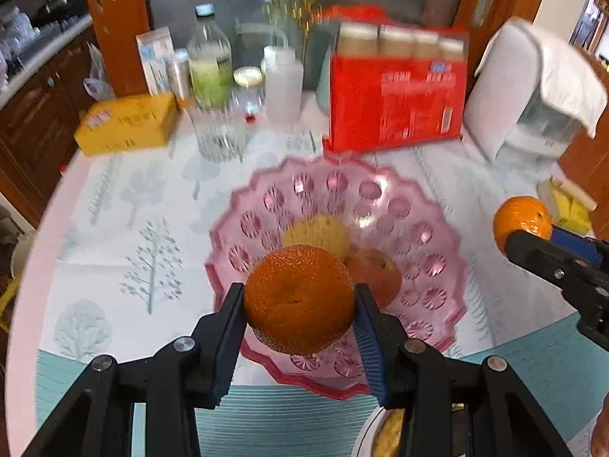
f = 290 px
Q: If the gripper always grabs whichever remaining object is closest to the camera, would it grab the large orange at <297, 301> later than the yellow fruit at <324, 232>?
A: no
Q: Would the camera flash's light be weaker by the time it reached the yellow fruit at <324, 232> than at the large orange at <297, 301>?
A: yes
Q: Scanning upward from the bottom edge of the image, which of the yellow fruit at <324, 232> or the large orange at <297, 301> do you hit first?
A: the large orange
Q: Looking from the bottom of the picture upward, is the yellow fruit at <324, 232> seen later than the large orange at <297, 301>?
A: yes
